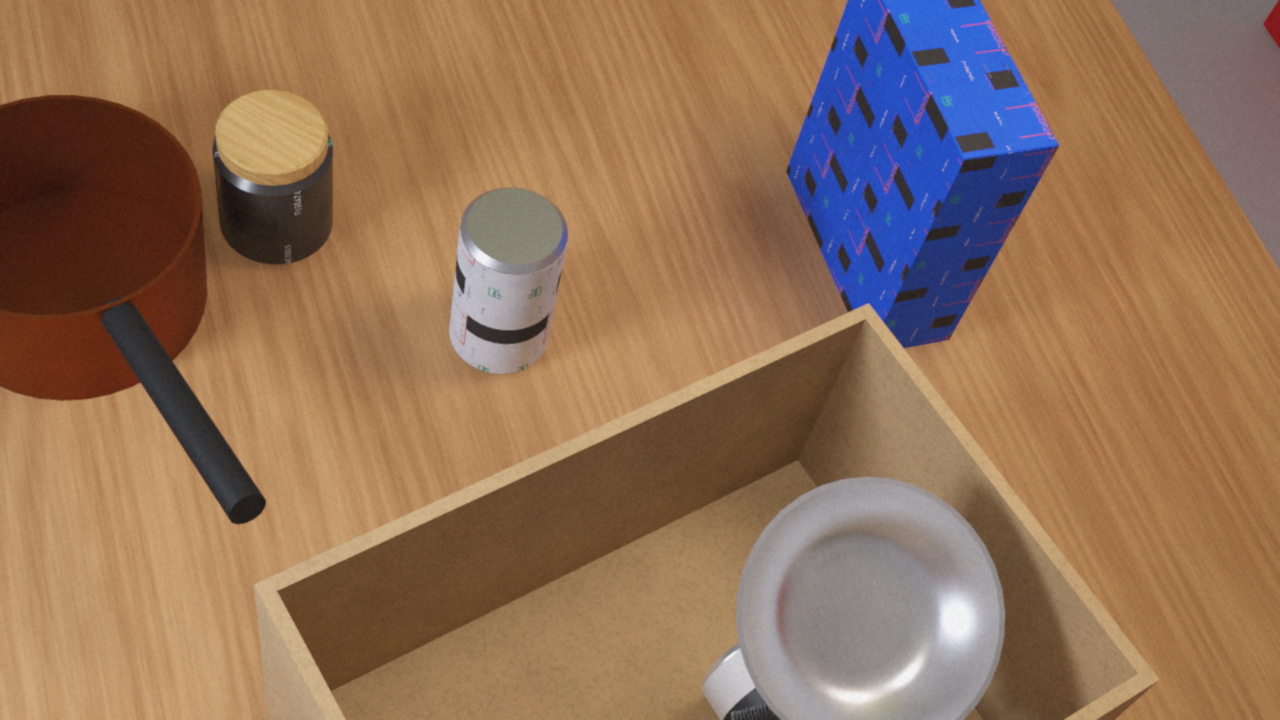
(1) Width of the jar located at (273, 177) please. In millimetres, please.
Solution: 73 mm
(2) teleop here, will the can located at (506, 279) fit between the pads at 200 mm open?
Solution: yep
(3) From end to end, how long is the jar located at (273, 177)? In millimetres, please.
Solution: 115 mm
